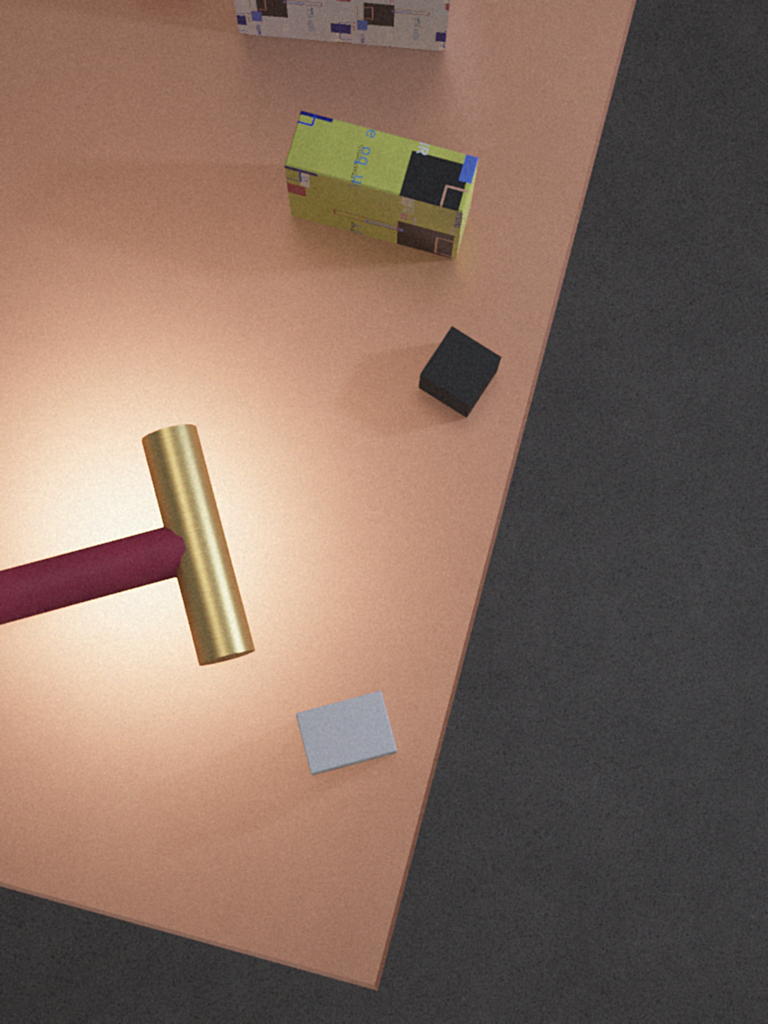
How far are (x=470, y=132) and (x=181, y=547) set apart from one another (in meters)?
0.253

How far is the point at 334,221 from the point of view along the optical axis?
837mm

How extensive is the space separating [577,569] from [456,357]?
93.2 centimetres

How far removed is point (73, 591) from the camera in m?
0.793

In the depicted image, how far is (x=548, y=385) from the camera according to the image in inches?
68.81

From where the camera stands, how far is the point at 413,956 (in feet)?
5.427

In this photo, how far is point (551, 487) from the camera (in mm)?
1731

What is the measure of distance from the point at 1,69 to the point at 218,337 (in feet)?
0.577

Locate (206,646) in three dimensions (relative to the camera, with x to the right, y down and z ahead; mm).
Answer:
(-81, 61, 788)

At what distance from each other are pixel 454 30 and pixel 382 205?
126mm

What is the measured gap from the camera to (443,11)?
2.685ft

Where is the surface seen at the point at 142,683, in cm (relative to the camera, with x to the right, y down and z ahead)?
(-11.3, 8.0, 80.9)

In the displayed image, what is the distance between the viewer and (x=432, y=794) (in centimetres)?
168.0

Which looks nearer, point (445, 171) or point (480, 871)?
point (445, 171)

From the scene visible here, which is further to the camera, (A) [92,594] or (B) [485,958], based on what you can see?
(B) [485,958]

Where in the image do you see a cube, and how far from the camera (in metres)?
[459,371], 0.807 metres

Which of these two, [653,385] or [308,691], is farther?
[653,385]

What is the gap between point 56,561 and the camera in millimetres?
795

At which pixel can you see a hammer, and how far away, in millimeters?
(152, 557), 793 millimeters
